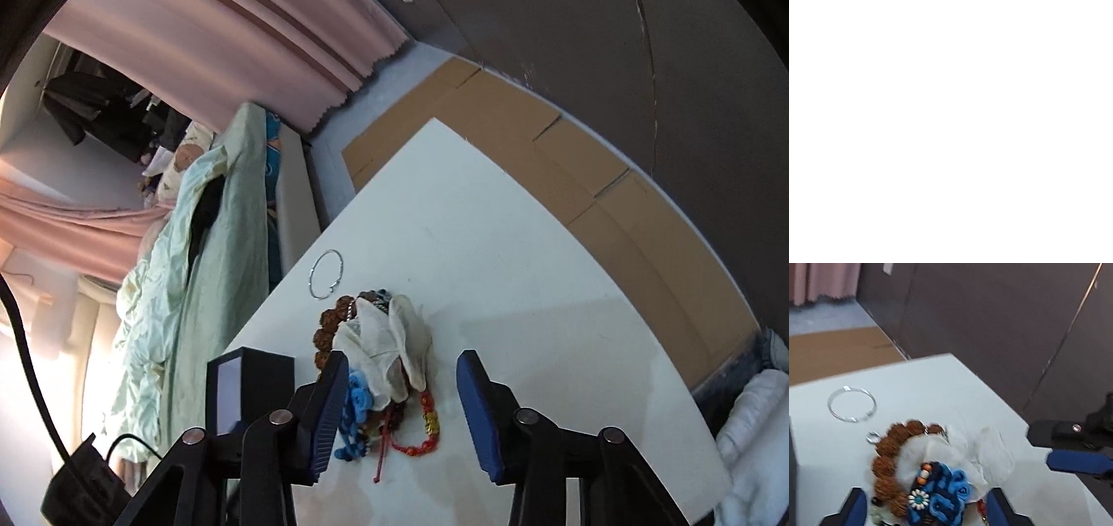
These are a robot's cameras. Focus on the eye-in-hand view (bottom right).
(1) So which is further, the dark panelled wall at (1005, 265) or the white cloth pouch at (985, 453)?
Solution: dark panelled wall
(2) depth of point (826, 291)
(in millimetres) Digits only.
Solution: 1383
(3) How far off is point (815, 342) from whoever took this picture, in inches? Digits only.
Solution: 42.8
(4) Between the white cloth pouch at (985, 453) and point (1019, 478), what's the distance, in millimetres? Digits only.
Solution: 61
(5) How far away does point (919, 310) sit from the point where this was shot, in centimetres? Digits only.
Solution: 104.0
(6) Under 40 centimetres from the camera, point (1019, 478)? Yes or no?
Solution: Yes.
